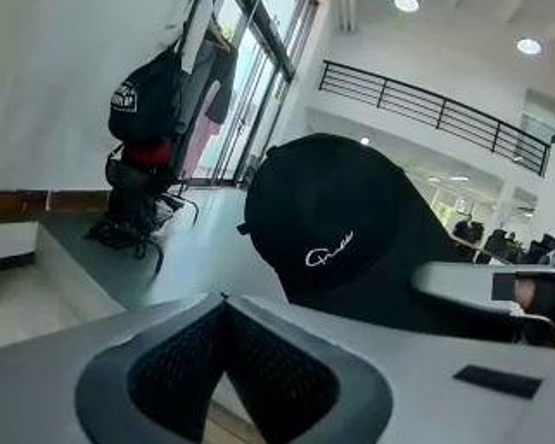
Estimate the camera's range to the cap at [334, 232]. about 9.1in
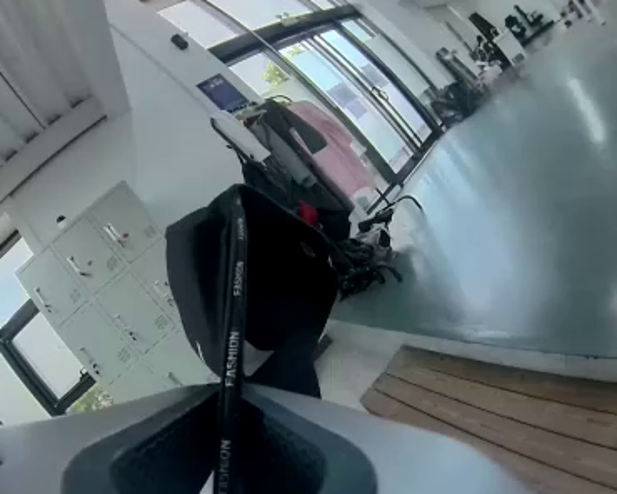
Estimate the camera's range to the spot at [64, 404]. about 50.9in
